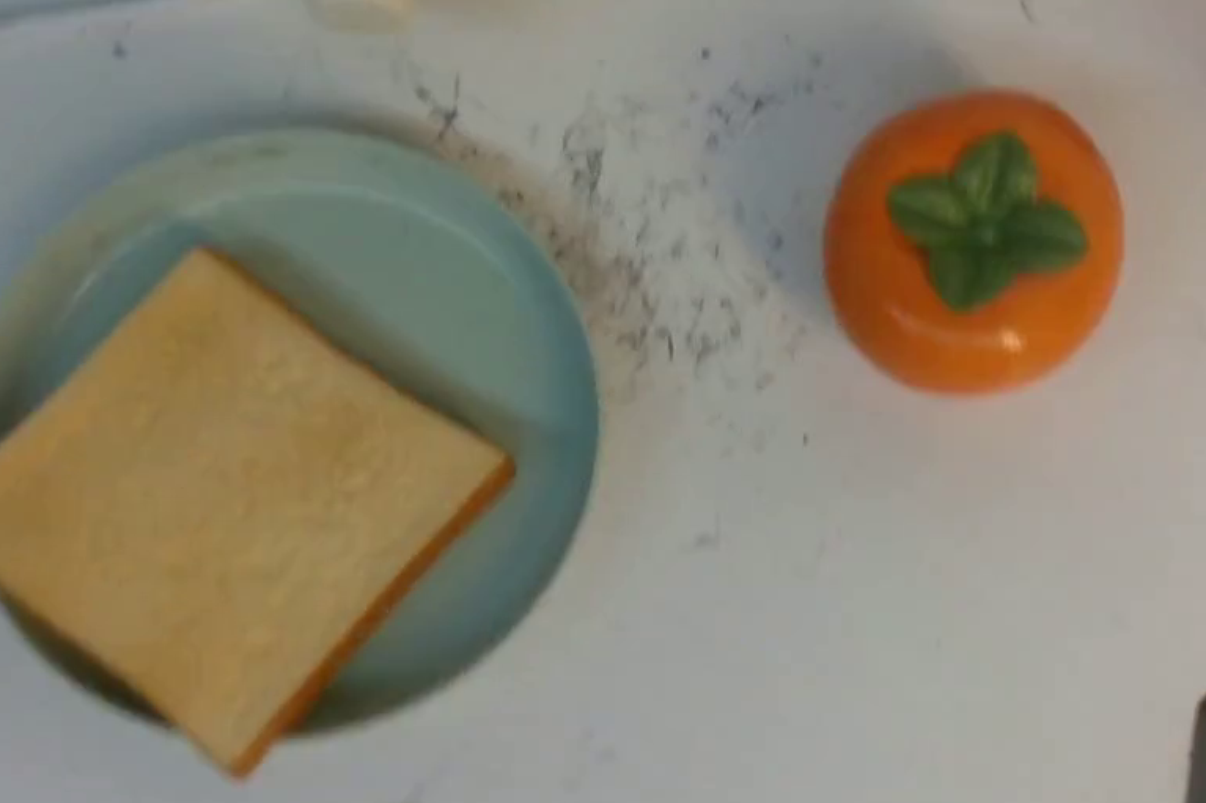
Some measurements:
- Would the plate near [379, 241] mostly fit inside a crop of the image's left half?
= yes
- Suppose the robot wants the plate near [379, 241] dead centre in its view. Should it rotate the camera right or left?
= left
